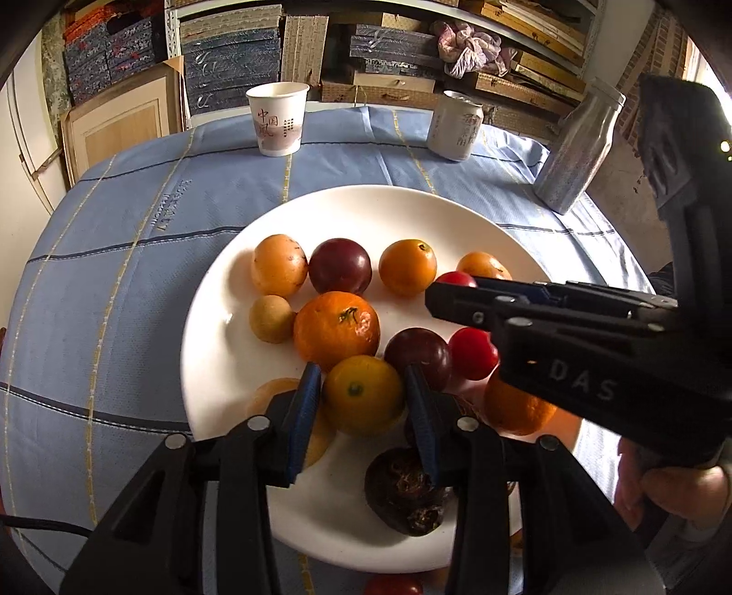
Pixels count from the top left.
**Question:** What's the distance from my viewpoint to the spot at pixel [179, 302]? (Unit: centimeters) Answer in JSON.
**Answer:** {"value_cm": 17.8}

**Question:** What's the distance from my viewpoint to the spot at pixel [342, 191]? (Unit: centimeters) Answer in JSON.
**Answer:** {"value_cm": 20.6}

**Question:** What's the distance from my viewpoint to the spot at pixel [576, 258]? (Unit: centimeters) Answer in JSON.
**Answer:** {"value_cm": 26.5}

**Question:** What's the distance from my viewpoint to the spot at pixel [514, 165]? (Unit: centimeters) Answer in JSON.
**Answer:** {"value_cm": 37.0}

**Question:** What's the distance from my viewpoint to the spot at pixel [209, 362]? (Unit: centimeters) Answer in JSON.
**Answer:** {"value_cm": 13.4}

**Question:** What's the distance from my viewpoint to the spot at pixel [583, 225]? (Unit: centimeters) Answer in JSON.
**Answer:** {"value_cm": 31.1}

